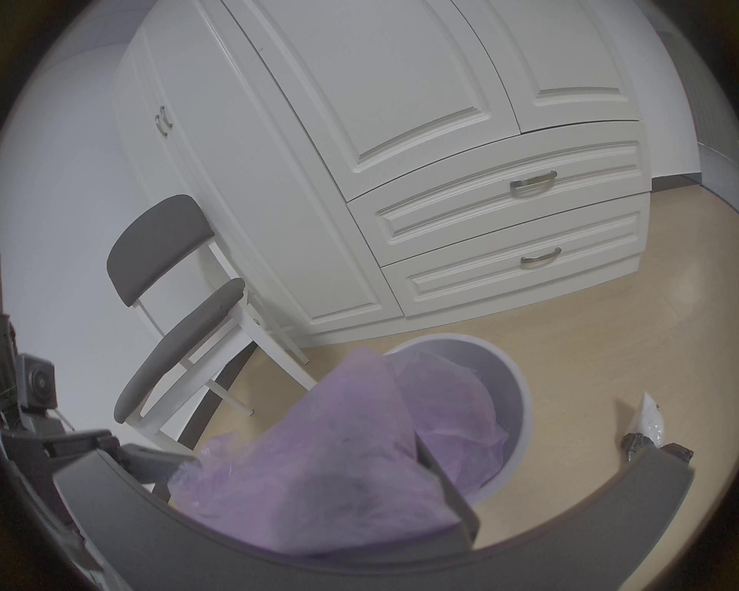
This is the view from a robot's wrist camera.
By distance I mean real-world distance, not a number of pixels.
Q: The spot at <416, 316> and the spot at <233, 232>: distance?
A: 0.642m
Q: I need to know: is the spot at <357, 289> nearer the camera than the spot at <443, 228> is?
A: No
Q: How far away does the spot at <551, 252> sit from the point where this was shot?
A: 0.377m
